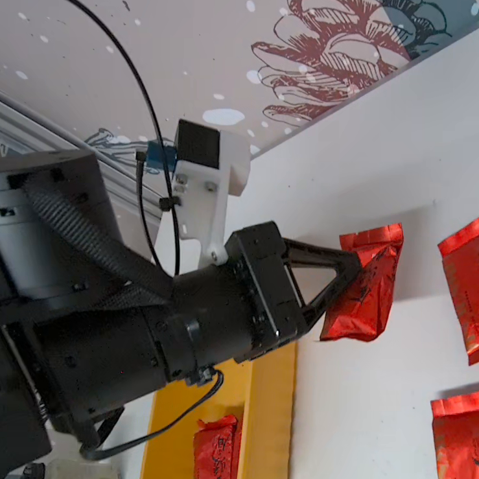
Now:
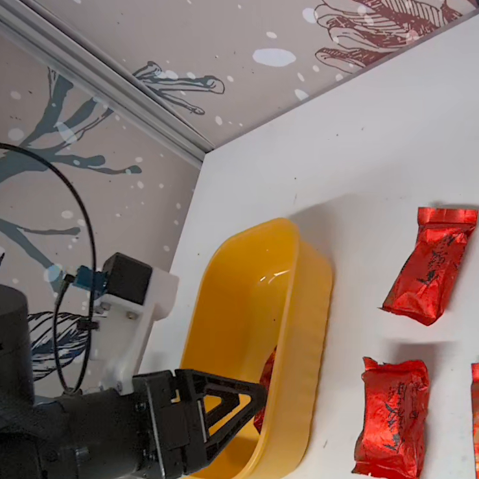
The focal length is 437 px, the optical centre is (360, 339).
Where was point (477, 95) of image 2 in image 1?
[415, 142]
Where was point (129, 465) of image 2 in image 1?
moved
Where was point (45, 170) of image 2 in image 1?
out of view
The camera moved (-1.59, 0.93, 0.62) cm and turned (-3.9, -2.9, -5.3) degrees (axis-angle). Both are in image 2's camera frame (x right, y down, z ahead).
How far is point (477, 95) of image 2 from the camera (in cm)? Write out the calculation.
Same point in image 1: (415, 142)
Lens distortion: small, but non-square pixels can throw off triangulation
Estimated depth ≈ 40.8 cm
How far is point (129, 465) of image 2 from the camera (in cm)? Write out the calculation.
Same point in image 1: it moved, so can't triangulate
Estimated depth ≈ 27.2 cm
